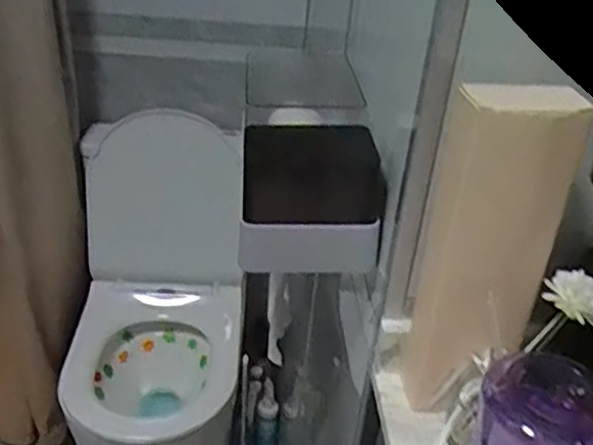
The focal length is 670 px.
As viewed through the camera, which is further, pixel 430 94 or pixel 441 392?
pixel 441 392

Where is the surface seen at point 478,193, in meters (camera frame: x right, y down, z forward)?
(0.125, -0.020, 0.462)

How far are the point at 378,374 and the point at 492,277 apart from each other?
0.539 feet

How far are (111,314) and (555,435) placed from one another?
1.071 m

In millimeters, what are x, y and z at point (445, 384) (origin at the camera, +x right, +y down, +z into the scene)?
(124, 135, 560)

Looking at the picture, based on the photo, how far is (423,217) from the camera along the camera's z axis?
0.547 meters

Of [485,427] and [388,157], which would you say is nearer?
[485,427]

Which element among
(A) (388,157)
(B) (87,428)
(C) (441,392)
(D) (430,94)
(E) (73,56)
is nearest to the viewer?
(D) (430,94)

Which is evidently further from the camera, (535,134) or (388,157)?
(388,157)

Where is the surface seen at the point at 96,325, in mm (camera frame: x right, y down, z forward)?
(-407, 209, 1359)

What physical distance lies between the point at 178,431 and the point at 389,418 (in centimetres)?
70.5

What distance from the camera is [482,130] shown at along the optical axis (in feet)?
1.425

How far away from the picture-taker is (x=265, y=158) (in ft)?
2.305

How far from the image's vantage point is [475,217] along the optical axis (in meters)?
0.475

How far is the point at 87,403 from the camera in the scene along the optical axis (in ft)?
3.807

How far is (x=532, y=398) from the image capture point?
436 mm

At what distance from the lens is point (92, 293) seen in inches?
55.94

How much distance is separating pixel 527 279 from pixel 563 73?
150 mm

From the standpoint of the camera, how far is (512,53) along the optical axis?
467 millimetres

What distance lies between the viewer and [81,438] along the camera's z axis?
1.149 meters

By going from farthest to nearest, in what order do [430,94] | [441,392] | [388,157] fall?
[388,157] > [441,392] > [430,94]

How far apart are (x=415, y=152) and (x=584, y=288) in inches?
6.19

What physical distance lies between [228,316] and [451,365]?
915 millimetres
